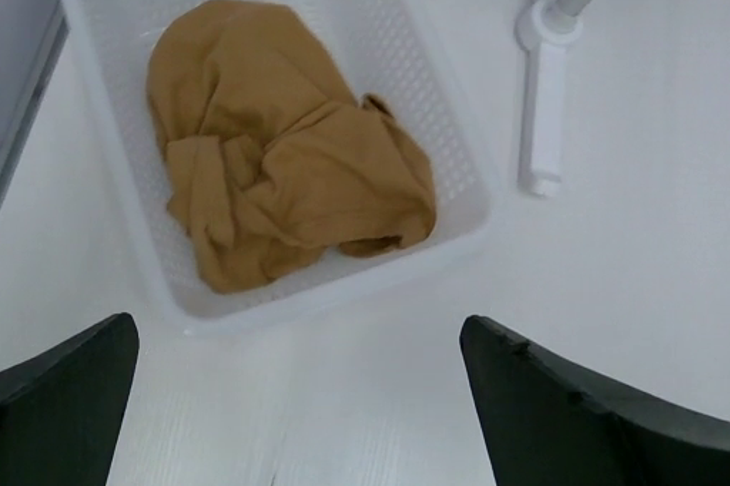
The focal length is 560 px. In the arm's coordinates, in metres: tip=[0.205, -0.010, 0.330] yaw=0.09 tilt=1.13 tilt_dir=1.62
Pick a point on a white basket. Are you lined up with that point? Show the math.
White basket: at (452, 156)
Where the gripper would land, going straight down: (275, 385)
Offset right in the picture ≈ 0.131 m
Offset up in the picture ≈ 0.174 m
Picture right, in the arm's axes = (cos(yaw), sin(yaw)) = (cos(0.09), sin(0.09)) = (0.996, 0.090)
Picture up, in the arm's axes = (-sin(yaw), cos(yaw)) = (-0.090, 0.996)
Move = offset right · picture right + offset up · picture up = 0.131 · (0.996, 0.090) + 0.174 · (-0.090, 0.996) = (0.115, 0.185) m
New position = tip + move = (0.205, -0.010) + (0.115, 0.185) = (0.320, 0.175) m
Distance to move = √(0.115² + 0.185²) = 0.218 m
Lined up (within 0.02 m)? 0.218 ≥ 0.02, so no
